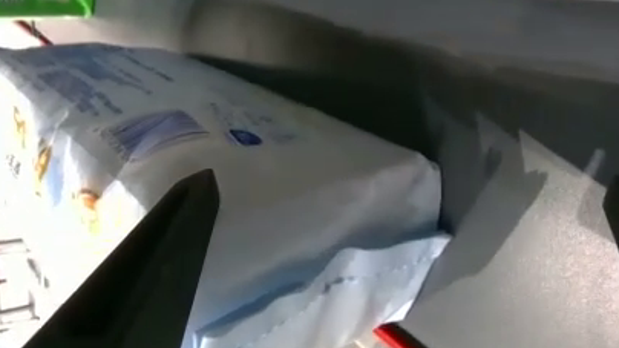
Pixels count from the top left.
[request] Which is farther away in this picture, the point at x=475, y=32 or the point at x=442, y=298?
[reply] point at x=442, y=298
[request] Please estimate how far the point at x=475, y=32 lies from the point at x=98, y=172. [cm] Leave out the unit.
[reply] 11.8
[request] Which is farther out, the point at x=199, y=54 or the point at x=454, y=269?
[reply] point at x=199, y=54
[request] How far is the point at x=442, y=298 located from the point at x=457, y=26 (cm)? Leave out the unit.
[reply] 9.7
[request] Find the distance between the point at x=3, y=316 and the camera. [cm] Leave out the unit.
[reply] 376.7
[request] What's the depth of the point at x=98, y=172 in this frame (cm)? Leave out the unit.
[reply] 14.2
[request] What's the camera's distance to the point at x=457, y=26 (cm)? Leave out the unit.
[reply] 16.3
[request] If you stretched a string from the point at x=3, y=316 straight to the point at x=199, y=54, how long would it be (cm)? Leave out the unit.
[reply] 417.8
